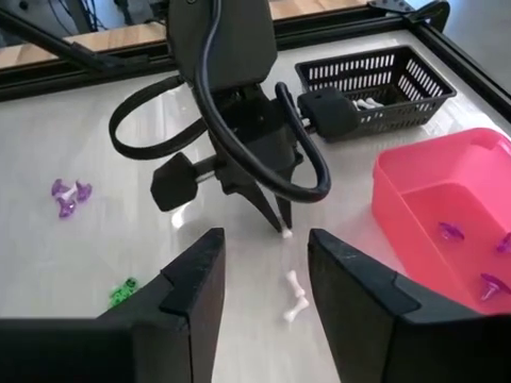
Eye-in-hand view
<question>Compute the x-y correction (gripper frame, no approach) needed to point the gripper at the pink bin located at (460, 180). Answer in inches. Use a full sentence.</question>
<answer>The sideways and vertical offset from the gripper's axis to the pink bin located at (460, 180) is 8.5 in to the right and 2.4 in down.</answer>
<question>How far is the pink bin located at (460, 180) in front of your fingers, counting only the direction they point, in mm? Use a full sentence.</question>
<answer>Measured along the approach axis, the fingertips are short of the pink bin located at (460, 180) by 240 mm.</answer>
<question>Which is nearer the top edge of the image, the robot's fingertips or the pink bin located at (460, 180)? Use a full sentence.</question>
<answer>The pink bin located at (460, 180) is nearer the top of the image than the robot's fingertips.</answer>
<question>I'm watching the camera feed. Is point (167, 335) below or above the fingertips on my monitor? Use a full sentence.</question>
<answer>Point (167, 335) appears below the fingertips in the shot.</answer>
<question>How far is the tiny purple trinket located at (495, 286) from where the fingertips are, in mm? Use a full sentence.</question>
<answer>The separation between the fingertips and the tiny purple trinket located at (495, 286) measures 278 mm.</answer>
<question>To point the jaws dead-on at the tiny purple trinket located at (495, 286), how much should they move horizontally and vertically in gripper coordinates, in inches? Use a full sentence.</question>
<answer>The in-plane displacement from the gripper axis to the tiny purple trinket located at (495, 286) amounts to 8.0 in to the right and 4.8 in down.</answer>
